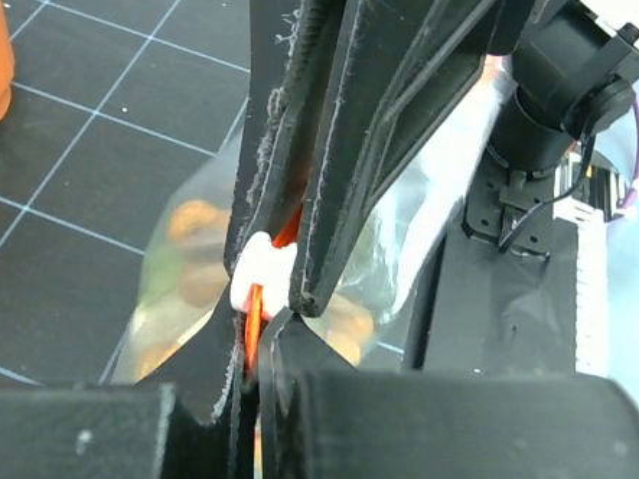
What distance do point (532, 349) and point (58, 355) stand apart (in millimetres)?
321

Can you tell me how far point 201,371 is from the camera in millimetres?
83

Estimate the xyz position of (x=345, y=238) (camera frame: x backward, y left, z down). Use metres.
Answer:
(-0.109, -0.005, 0.000)

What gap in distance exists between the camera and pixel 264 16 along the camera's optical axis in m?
0.095

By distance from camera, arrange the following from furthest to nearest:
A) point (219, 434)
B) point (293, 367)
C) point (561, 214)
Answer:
point (561, 214) → point (293, 367) → point (219, 434)

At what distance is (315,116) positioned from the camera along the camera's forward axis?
0.356 feet

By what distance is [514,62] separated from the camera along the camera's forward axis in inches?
16.41

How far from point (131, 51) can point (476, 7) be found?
0.443 metres

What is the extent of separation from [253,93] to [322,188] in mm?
21

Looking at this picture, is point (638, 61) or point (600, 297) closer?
point (638, 61)

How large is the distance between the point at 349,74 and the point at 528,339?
367mm

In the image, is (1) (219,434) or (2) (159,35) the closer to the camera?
(1) (219,434)

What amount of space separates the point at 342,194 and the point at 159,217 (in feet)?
1.083

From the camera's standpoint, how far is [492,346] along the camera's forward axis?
410mm

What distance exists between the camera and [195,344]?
0.096m

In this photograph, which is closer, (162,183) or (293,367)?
(293,367)

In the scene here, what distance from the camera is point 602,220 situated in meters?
0.497

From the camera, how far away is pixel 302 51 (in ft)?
0.321

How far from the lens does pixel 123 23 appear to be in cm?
50.8

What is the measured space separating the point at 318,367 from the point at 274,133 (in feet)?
0.138

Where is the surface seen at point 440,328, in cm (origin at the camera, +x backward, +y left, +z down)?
(-41.0, -8.5, 6.2)

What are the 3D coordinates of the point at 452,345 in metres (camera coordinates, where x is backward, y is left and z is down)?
(-0.405, -0.091, 0.073)

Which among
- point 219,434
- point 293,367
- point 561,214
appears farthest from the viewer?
point 561,214
